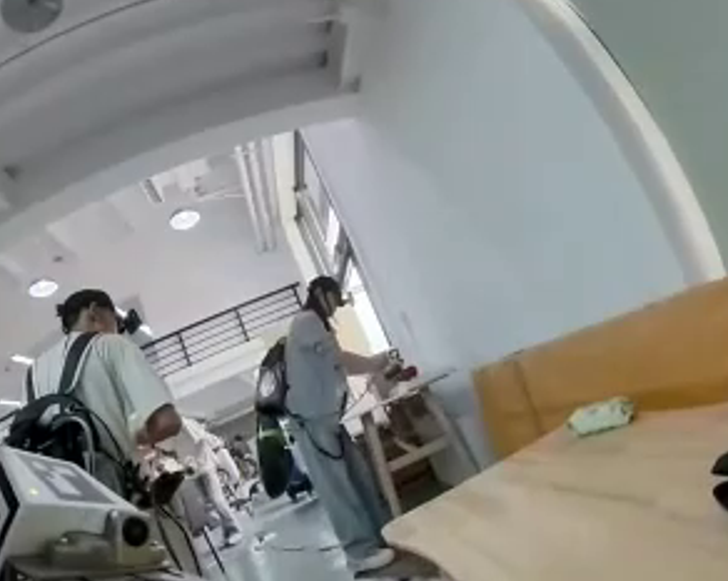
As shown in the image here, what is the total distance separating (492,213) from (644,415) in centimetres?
87.8

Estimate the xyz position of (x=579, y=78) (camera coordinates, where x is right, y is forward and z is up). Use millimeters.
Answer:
(529, 872, 577)

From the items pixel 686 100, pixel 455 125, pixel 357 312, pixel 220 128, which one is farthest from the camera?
pixel 357 312

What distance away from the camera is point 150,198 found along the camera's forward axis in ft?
15.605

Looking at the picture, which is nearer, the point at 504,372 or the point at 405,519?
the point at 405,519

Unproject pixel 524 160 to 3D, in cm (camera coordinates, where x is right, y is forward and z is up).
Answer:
(48.9, 114.2, 42.5)

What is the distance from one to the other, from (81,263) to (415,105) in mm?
5477

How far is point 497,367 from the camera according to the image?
4.909 feet

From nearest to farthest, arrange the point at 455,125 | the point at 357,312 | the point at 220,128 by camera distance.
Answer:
1. the point at 455,125
2. the point at 220,128
3. the point at 357,312

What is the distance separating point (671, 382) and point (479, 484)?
55.9cm

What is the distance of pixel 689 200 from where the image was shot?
79.9 centimetres

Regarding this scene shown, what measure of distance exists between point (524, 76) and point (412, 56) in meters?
0.659

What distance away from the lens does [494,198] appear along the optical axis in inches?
52.41

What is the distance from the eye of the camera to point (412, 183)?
6.196ft

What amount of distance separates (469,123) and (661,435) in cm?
118.4

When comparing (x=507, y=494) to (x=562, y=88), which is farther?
(x=562, y=88)

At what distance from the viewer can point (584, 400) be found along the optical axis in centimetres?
103.3

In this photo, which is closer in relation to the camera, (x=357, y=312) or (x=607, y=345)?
(x=607, y=345)

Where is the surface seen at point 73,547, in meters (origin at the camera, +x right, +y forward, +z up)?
(-0.152, 0.137, -0.116)

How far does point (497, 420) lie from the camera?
1555 mm

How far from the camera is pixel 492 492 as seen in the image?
756mm

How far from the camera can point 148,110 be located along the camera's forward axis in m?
1.833

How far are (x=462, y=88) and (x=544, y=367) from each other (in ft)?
3.403
